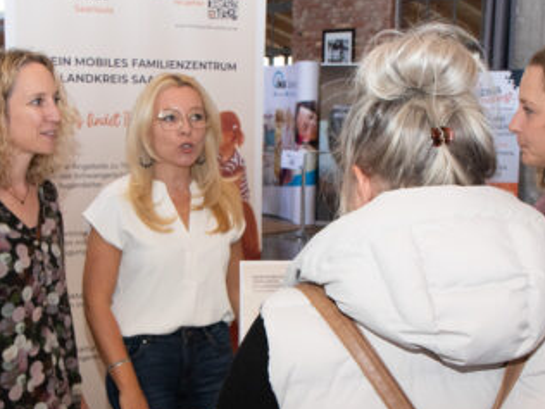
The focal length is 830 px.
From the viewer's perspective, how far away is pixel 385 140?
983 millimetres

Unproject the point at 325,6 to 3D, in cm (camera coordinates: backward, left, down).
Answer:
(-1106, -67, -254)

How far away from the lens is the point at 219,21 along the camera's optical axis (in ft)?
11.3

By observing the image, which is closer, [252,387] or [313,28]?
[252,387]

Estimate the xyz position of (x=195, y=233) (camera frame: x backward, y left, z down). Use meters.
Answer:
(-2.33, 0.22, 0.08)

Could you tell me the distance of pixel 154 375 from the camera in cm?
222

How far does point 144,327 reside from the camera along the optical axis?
223cm

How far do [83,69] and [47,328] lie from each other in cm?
152

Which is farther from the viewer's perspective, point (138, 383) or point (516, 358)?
point (138, 383)

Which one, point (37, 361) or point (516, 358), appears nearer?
point (516, 358)

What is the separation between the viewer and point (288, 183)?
10287 millimetres

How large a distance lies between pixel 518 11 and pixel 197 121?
724 cm

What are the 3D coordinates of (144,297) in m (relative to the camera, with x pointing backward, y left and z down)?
(-2.25, 0.35, 0.25)

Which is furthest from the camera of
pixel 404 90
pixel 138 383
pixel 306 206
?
pixel 306 206

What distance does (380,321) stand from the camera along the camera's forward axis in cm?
80

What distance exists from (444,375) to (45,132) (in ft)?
4.53

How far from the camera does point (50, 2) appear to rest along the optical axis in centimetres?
309

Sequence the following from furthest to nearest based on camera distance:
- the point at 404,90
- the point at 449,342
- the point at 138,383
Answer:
the point at 138,383, the point at 404,90, the point at 449,342

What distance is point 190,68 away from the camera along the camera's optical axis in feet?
11.2

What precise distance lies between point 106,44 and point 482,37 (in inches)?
272

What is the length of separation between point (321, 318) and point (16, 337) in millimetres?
1174

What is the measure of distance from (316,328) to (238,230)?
1598 millimetres

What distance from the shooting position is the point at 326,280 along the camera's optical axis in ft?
2.78
